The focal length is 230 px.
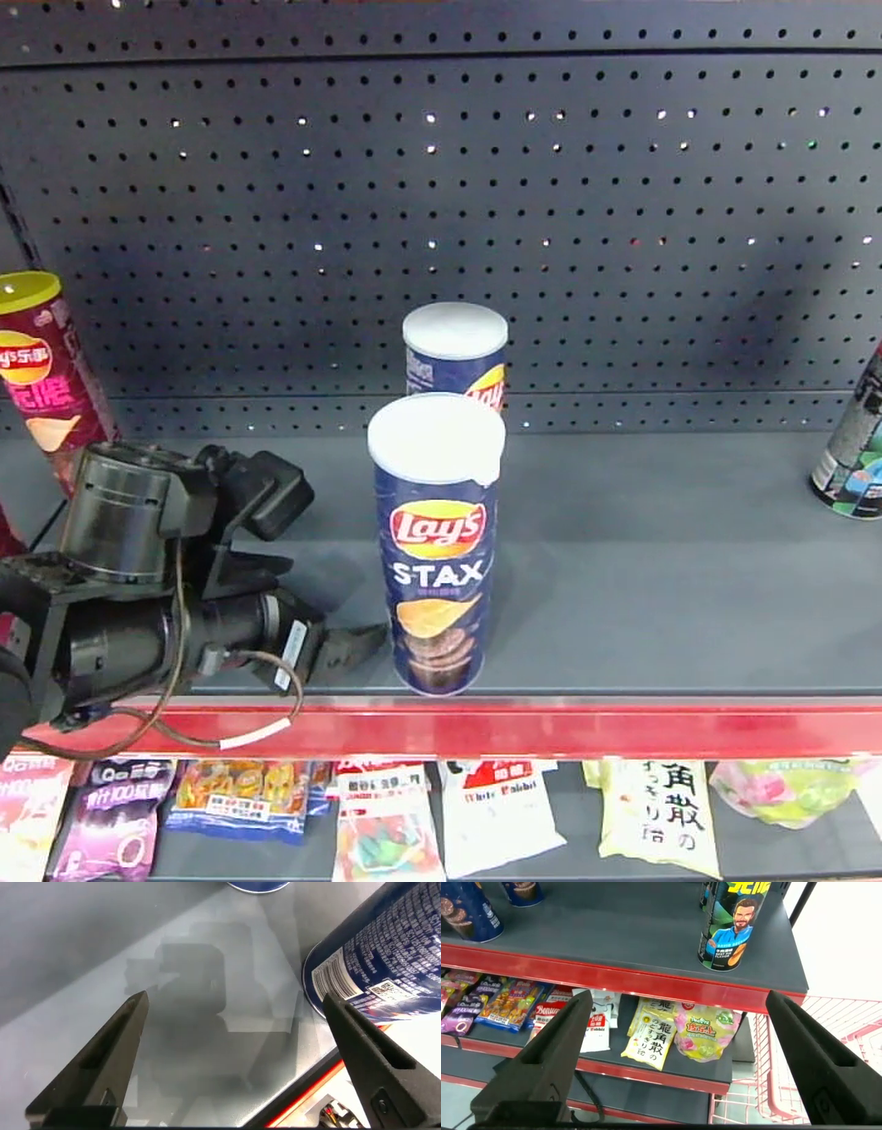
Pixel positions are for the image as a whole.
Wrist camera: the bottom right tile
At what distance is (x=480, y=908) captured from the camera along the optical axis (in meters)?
0.34

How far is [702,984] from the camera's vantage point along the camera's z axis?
0.33 m

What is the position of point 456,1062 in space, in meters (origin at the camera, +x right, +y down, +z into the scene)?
(-1.015, 0.280, 1.125)

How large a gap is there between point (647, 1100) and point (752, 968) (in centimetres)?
84.6

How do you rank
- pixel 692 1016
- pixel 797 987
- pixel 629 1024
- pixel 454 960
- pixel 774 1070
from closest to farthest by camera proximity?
pixel 797 987
pixel 454 960
pixel 774 1070
pixel 692 1016
pixel 629 1024

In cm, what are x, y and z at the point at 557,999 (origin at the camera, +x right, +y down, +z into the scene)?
(-35.9, -2.3, 79.1)

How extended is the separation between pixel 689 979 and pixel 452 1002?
90.4cm

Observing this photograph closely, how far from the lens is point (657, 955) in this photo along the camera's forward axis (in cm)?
34.8

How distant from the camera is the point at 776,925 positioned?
1.326 ft

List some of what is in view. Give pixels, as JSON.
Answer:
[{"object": "red wire cart", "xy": [776, 1082]}]

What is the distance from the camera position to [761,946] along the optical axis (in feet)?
1.20

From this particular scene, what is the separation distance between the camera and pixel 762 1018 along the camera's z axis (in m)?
0.63

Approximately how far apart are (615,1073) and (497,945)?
1.566 feet

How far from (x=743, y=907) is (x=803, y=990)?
0.497 ft

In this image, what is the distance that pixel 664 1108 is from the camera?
98.8 cm

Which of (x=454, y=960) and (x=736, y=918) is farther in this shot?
(x=454, y=960)

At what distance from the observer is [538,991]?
804 millimetres

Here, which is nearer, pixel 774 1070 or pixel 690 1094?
pixel 774 1070
